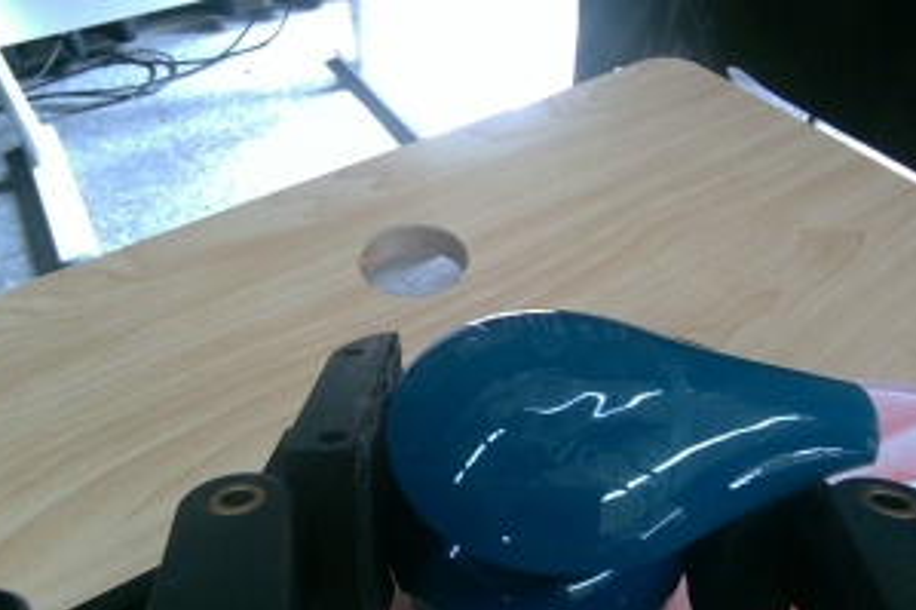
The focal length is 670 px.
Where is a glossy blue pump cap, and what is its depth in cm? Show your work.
Pixel: (589, 436)
Opposite edges: (390, 444), (874, 444)
Apparent size = 874 - 390 = 484 px
Actual size ≈ 5.6 cm
Distance = focal length · actual size / apparent size = 670 · 5.6 / 484 = 7.8 cm
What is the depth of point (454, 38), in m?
1.64
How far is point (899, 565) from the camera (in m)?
0.06
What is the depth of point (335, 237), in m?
0.32
